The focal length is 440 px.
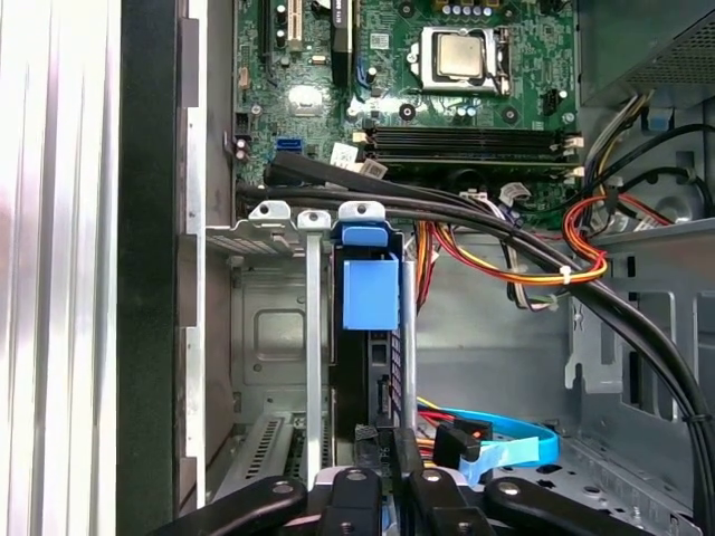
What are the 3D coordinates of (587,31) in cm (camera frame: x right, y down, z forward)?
(16.8, -17.7, 32.0)

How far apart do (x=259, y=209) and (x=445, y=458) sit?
0.110 metres

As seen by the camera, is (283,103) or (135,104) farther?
(283,103)

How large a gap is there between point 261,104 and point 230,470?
0.763ft

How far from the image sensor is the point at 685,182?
33.1cm

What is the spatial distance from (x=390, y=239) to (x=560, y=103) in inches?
8.89

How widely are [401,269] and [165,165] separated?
93 millimetres

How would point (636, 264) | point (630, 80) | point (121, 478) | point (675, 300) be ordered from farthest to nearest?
point (630, 80)
point (636, 264)
point (675, 300)
point (121, 478)

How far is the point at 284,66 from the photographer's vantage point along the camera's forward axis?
30.6 centimetres

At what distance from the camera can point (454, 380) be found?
12.79 inches

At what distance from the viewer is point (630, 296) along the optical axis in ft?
0.911

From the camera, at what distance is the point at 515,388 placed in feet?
1.077

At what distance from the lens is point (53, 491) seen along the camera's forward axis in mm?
308

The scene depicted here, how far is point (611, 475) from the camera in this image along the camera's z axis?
0.233m

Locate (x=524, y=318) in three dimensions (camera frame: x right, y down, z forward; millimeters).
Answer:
(125, 34, 332)

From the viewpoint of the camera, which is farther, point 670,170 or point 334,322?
point 670,170

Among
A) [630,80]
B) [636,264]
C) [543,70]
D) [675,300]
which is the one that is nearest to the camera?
[675,300]

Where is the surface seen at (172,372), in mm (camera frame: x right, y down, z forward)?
(-61, 32, 145)

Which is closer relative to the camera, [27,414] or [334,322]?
[334,322]

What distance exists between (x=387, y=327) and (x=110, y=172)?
26.0cm

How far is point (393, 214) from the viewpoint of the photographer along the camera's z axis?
0.783 ft

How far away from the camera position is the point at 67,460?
1.012 ft

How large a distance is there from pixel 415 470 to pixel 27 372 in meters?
0.315
